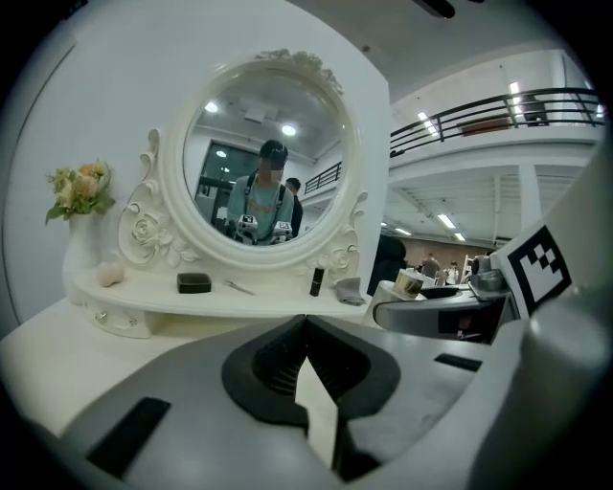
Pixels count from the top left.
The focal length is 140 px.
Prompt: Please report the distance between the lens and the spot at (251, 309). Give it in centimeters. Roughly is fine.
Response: 24 centimeters

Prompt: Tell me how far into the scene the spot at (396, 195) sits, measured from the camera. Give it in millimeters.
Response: 3011 millimeters

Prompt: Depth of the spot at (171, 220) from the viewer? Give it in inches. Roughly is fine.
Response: 9 inches

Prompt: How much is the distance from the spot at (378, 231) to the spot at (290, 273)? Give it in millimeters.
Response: 387 millimeters

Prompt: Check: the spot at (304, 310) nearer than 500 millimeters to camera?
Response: Yes

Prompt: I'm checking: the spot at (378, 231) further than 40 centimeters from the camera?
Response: Yes

